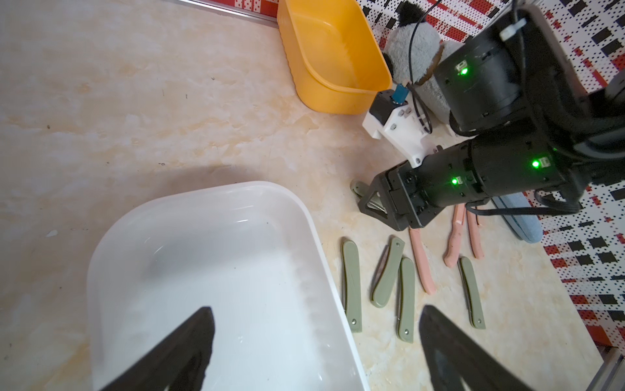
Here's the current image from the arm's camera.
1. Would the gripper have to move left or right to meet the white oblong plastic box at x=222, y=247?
left
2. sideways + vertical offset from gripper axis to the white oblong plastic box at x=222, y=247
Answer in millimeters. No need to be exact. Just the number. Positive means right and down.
(-98, 66)
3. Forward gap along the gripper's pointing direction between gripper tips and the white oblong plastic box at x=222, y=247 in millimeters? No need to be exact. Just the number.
122
